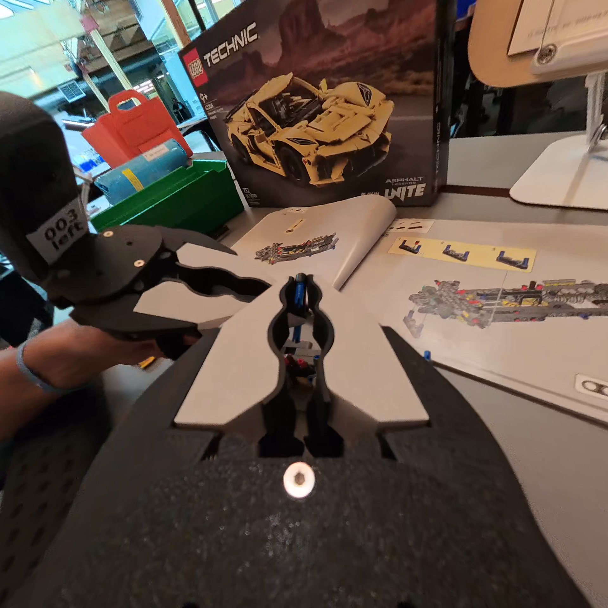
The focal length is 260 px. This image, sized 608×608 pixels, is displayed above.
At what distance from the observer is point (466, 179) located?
36.3 cm

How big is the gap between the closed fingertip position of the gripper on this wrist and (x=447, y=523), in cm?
12.3

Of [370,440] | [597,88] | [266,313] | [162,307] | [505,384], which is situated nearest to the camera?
[370,440]

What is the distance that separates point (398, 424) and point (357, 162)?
37.9 centimetres

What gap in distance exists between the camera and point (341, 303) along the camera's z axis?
0.108 metres

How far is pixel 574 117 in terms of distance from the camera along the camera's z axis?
1.563m

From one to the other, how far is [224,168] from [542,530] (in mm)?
604

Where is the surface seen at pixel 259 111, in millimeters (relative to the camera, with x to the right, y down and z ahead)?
(-69, -294, 390)

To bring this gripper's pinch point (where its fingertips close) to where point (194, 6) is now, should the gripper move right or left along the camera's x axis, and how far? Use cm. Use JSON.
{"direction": "left", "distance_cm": 86.9}

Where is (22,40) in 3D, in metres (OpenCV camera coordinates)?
(-4.579, -4.276, 4.142)

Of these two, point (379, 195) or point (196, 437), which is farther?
point (379, 195)

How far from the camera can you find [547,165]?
319mm

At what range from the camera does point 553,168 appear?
31.1 cm

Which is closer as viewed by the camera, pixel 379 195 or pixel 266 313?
pixel 266 313

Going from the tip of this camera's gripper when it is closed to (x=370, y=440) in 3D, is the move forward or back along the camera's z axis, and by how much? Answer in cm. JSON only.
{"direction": "back", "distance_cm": 9.3}

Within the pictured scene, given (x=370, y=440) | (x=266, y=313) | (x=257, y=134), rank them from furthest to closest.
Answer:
(x=257, y=134) > (x=266, y=313) > (x=370, y=440)

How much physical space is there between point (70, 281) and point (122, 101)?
1411 mm

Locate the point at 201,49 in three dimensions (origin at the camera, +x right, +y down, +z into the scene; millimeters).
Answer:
(-151, -374, 375)

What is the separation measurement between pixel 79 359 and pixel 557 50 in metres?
0.467

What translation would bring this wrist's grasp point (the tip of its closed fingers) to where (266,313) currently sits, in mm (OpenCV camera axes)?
(-14, 19, -50)

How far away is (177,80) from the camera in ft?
16.042

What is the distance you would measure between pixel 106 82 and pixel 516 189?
742.2cm

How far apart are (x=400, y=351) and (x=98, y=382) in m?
0.384

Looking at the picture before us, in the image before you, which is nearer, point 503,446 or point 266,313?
point 266,313

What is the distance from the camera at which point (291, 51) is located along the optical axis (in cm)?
31.0

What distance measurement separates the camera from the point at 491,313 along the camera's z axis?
0.213 metres

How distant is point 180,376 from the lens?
0.076 meters
